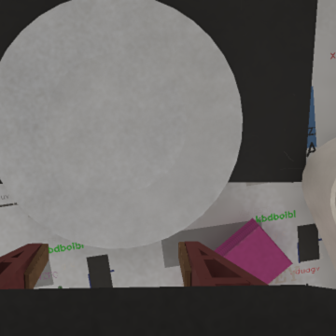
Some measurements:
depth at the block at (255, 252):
47cm.
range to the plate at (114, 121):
45cm.
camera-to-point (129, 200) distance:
47cm.
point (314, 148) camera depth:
48cm.
